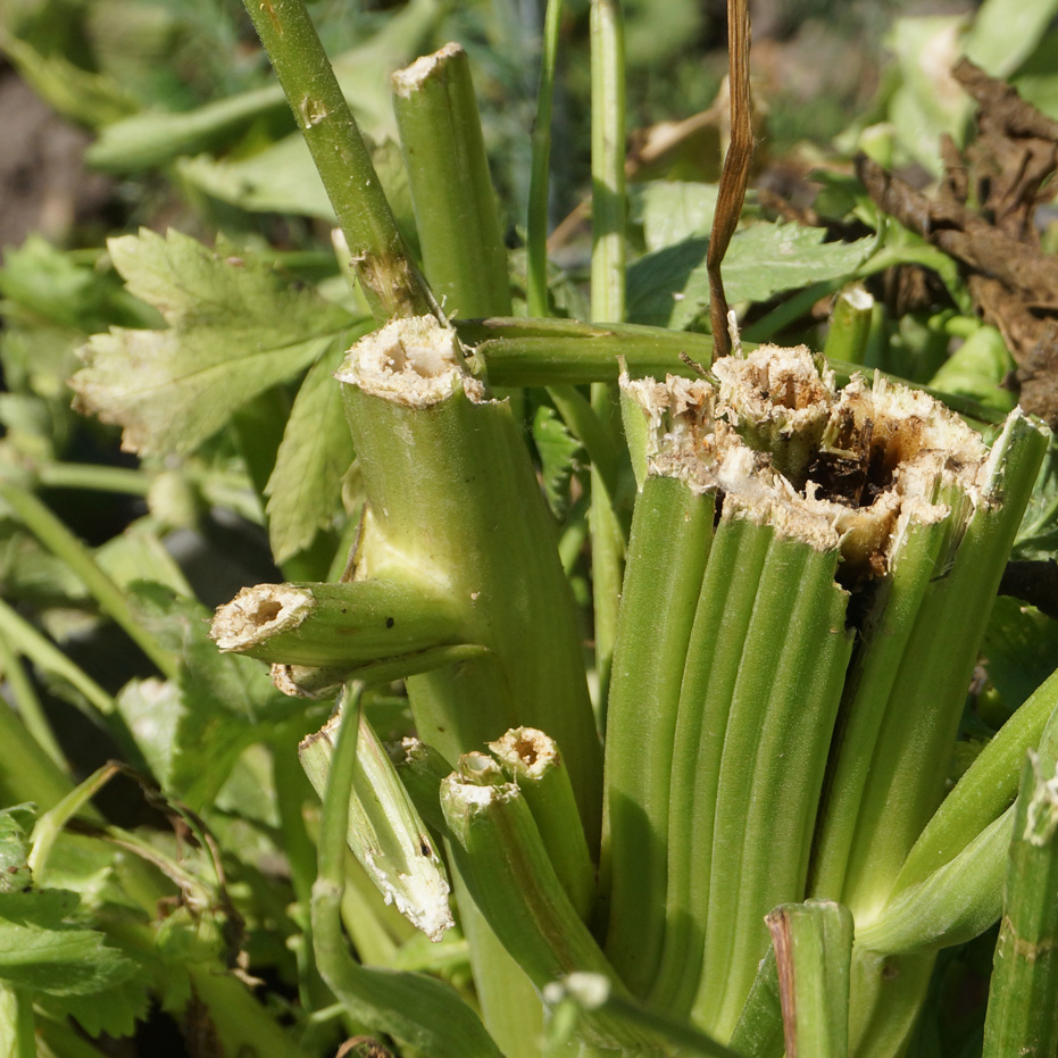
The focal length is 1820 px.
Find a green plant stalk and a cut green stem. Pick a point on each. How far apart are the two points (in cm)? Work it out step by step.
Green plant stalk: at (615, 347), depth ≈ 31.3 cm
Cut green stem: at (649, 717), depth ≈ 30.0 cm
Difference in the image plane ≈ 6.3 cm
Depth difference = 31.3 - 30.0 = 1.3 cm
Distance = √(difference in the image plane² + depth difference²) = √(6.3² + 1.3²) = 6.4 cm
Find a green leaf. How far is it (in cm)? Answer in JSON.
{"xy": [198, 342], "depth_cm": 35.9}
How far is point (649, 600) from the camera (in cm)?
29.0
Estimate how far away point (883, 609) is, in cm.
28.6
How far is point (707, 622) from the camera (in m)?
0.285
